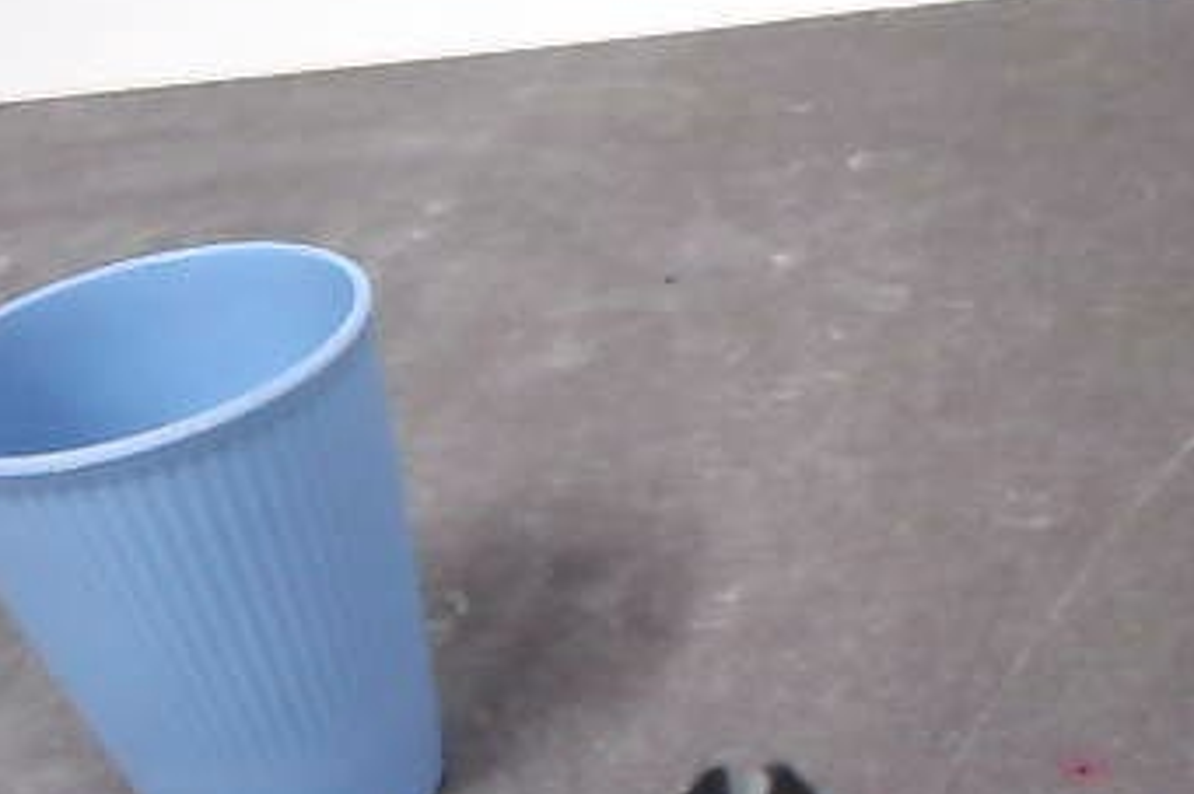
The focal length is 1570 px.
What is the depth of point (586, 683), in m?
0.349
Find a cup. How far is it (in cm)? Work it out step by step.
Location: (148, 438)
Opposite edges: (9, 605), (410, 539)
Size in pixels = sqrt((410 - 9)^2 + (605 - 539)^2) = 406 px
Real size ≈ 6.6 cm
Distance from the camera = focal length * real size / size in pixels = 1570 * 6.6 / 406 = 25.5 cm
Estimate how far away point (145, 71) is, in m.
0.817
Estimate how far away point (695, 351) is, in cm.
47.6
